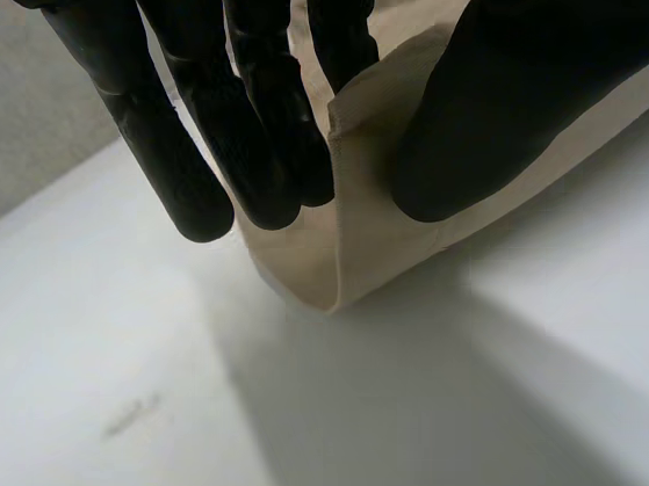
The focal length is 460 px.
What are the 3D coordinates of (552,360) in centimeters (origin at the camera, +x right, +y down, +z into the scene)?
(6.4, 3.3, 12.9)

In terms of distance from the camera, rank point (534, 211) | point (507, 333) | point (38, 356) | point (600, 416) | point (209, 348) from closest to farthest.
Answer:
point (600, 416) → point (507, 333) → point (534, 211) → point (209, 348) → point (38, 356)

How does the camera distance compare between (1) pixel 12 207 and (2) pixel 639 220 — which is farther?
(1) pixel 12 207

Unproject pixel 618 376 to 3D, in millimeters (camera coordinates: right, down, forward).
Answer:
(77, 35, 119)

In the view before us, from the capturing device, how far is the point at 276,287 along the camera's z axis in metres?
0.206

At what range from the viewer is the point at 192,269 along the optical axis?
0.258 metres

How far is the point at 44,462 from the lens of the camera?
0.630 feet

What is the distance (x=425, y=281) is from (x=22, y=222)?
560 mm

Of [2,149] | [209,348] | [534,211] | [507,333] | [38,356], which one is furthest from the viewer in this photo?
[2,149]

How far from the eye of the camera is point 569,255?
0.491 feet

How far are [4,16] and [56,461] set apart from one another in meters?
0.603

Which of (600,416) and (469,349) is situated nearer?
(600,416)

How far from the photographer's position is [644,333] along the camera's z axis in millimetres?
124

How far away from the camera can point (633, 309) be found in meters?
0.130

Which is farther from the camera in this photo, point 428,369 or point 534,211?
point 534,211

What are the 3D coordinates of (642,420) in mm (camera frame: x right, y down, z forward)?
(77, 43, 111)

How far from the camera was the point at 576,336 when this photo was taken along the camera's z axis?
0.131 m

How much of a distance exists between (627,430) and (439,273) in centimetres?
7.4

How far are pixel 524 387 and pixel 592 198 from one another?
0.079m

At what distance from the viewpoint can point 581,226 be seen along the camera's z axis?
157 mm

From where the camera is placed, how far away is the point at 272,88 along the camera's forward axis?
132mm

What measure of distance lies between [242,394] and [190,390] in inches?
1.07

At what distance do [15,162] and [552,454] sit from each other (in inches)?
28.59
